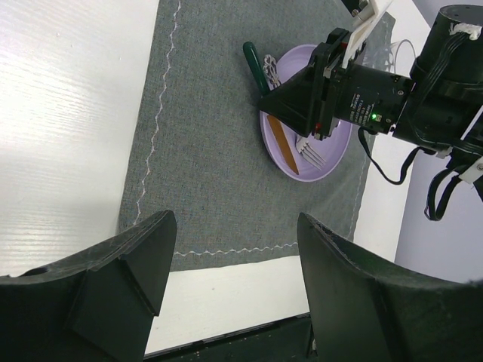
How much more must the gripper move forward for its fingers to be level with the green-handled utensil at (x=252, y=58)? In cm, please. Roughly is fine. 27 centimetres
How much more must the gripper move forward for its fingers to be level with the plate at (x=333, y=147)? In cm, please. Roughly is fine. 29 centimetres
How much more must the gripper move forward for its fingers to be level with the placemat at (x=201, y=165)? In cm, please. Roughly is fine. 16 centimetres
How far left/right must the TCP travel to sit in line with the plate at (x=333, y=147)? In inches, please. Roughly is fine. Right by 6 inches
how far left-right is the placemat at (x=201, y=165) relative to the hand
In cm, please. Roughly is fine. Left by 5 centimetres
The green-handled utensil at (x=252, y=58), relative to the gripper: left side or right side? Right
